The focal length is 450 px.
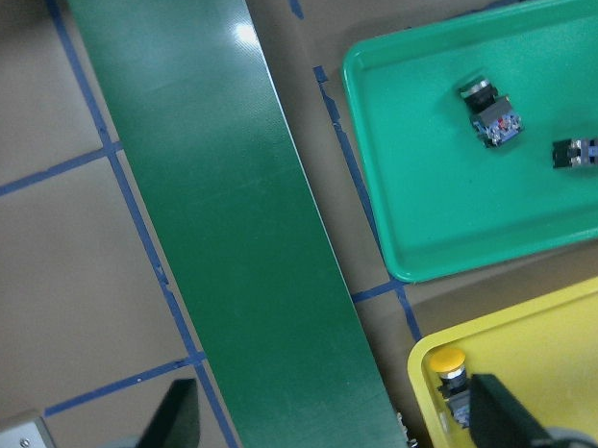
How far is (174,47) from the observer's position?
1.335 ft

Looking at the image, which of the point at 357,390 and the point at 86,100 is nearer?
the point at 357,390

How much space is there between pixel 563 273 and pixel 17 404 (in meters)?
0.62

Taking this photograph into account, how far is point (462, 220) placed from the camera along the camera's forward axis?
1.590 feet

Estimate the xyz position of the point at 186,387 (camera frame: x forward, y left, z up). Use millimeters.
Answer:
(136, 34, -50)

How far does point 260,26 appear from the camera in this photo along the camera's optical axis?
0.47 metres

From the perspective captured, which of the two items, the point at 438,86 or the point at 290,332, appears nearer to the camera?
the point at 290,332

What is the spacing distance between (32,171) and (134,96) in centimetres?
16.6

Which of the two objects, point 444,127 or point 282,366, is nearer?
point 282,366

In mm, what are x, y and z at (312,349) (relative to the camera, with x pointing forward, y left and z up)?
(423, -13, -119)

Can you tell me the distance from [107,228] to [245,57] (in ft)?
0.77

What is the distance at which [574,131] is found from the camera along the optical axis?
481mm

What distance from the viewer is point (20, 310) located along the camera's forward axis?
49.1 centimetres

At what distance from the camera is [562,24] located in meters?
0.47

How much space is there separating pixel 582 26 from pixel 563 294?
284 millimetres

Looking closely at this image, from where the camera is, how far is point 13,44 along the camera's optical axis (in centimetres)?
47.2

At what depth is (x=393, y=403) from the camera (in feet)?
1.64

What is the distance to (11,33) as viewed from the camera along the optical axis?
0.47 m

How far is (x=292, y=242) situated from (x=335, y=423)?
0.18m

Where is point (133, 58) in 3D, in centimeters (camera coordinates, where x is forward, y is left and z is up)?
(40.7, 15.1, 15.1)

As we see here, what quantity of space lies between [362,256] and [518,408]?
0.37 m
